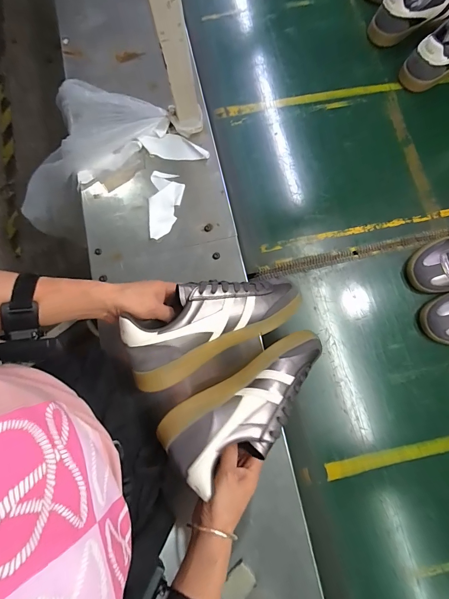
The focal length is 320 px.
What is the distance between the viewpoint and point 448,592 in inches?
24.86

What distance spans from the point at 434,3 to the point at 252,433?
3.000 ft

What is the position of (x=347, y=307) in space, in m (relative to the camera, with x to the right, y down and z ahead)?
(0.231, 0.012, 0.590)

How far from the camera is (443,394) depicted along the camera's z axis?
56.2cm

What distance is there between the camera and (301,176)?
0.63 m

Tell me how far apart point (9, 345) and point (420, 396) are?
631 millimetres

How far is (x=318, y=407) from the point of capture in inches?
22.31

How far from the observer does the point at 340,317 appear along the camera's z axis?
23.16 inches

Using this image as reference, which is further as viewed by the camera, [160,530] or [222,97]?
[222,97]

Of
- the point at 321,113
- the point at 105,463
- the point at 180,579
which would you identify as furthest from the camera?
the point at 321,113

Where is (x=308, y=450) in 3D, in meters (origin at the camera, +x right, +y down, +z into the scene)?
(0.144, 0.251, 0.560)

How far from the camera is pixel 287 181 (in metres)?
0.63

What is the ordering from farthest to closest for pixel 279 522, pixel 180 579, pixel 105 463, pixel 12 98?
pixel 12 98
pixel 279 522
pixel 180 579
pixel 105 463

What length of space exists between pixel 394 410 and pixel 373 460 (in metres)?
0.09

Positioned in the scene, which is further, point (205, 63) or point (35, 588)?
point (205, 63)

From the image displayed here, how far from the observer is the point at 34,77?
1.47m

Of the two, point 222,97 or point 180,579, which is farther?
point 222,97

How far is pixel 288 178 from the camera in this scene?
0.63m

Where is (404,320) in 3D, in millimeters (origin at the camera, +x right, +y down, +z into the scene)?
(333, 36, 580)

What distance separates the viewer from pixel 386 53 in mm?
679

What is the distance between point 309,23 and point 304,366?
78.9 centimetres

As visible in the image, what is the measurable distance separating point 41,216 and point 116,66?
1.239ft

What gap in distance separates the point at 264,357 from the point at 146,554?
25.4 centimetres
